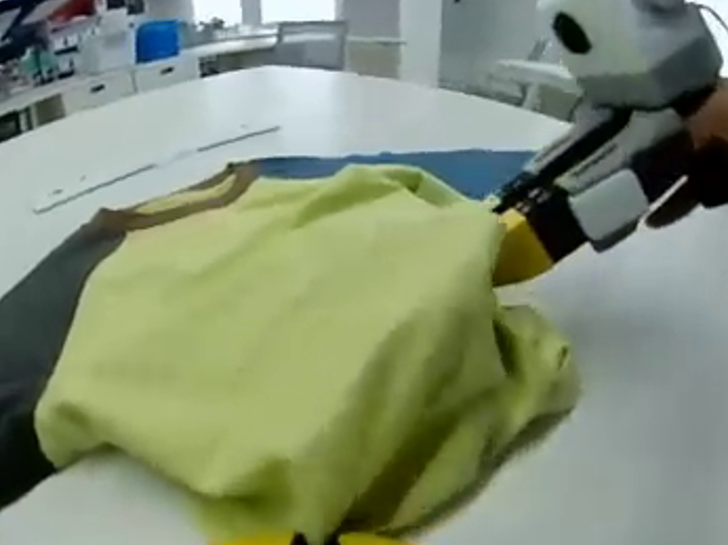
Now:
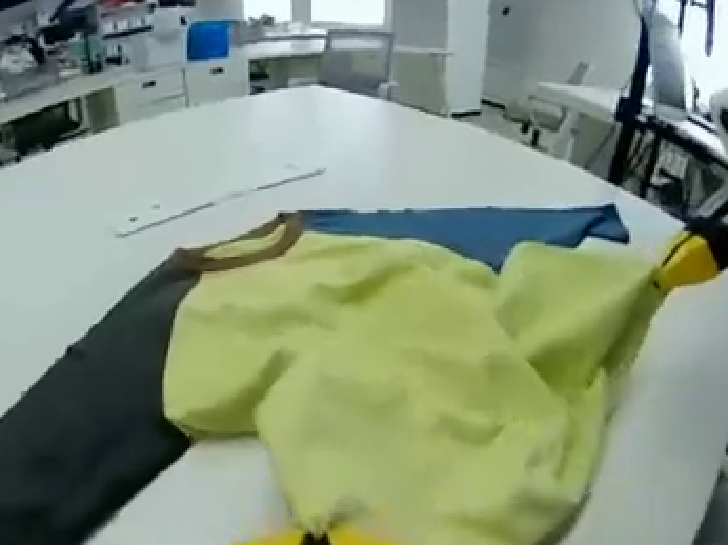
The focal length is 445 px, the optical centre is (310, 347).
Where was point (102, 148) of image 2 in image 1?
[40, 136]
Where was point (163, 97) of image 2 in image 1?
[112, 101]
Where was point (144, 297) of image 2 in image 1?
[51, 269]
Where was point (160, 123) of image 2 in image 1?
[105, 108]
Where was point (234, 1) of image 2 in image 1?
[184, 7]
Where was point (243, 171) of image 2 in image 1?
[185, 136]
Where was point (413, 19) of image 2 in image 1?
[365, 11]
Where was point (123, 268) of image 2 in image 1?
[37, 241]
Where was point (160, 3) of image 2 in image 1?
[109, 8]
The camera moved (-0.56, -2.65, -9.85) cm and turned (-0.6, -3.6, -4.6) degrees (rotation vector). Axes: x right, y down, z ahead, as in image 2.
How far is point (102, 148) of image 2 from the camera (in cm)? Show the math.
Match in image 1: (40, 136)
Lens distortion: too large to triangulate
Depth: about 77.2 cm
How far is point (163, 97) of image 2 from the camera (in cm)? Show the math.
Match in image 1: (112, 101)
Lens distortion: too large to triangulate
Depth: about 204.8 cm
